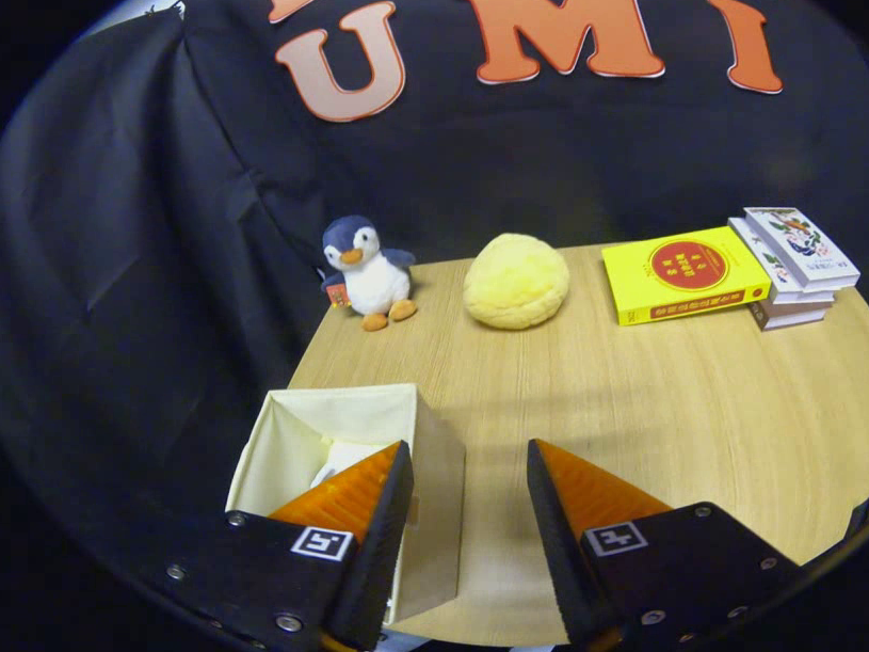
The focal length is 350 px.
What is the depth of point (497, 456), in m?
0.398
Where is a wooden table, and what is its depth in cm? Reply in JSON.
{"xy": [678, 409], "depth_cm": 37.5}
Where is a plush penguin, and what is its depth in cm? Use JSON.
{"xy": [367, 272], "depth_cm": 59.4}
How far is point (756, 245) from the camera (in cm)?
46.4
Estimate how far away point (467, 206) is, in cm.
76.8
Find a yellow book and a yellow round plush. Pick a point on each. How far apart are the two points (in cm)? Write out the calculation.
Yellow book: pixel (684, 275), depth ≈ 47.7 cm
Yellow round plush: pixel (516, 281), depth ≈ 49.5 cm
Difference across the image ≈ 27.2 cm
Depth difference = 49.5 − 47.7 = 1.8 cm
Total distance = √(difference across the image² + depth difference²) = √(27.2² + 1.8²) = 27.3 cm
